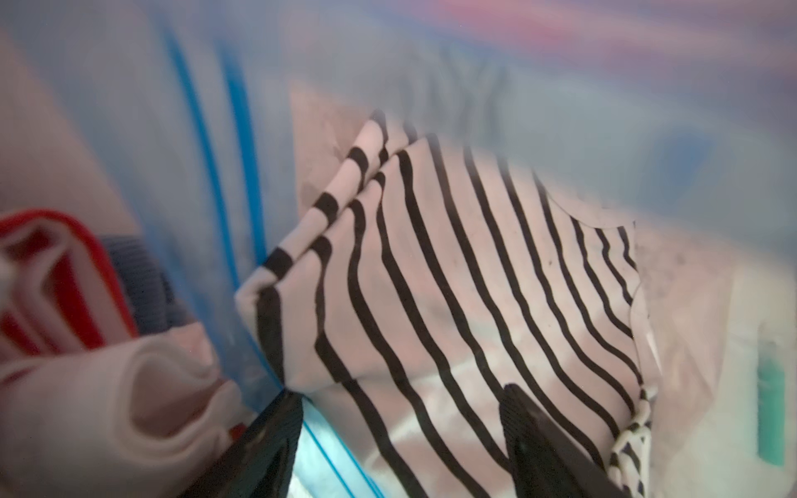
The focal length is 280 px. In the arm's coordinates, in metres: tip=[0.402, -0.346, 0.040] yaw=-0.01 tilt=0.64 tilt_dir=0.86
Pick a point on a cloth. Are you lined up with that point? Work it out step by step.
Cloth: at (469, 289)
Spot straight below the gripper: (379, 379)
Error right in the picture: about 0.053 m
Error up in the picture: about 0.030 m
Picture right, in the arm's axes = (cos(yaw), sin(yaw)) = (cos(-0.01), sin(-0.01)) = (1.000, -0.010)
Picture up, in the arm's axes = (-sin(yaw), cos(yaw)) = (0.010, 1.000)
Move = error right * picture right + error up * picture up = 0.053 * (1.000, -0.010) + 0.030 * (0.010, 1.000) = (0.053, 0.029) m
Goal = tip + move = (0.402, -0.346) + (0.053, 0.029) = (0.455, -0.317) m
Distance to move = sqrt(0.053^2 + 0.029^2) = 0.060 m
Lined up (within 0.02 m)? 0.060 >= 0.02, so no
